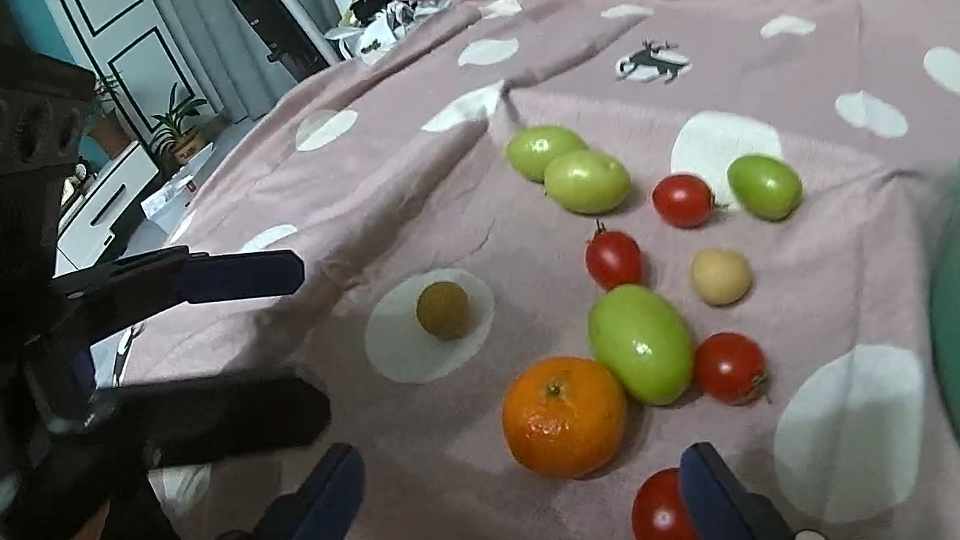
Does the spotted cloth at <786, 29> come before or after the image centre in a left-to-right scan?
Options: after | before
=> after
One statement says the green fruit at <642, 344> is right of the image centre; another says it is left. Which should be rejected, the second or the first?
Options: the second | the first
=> the second
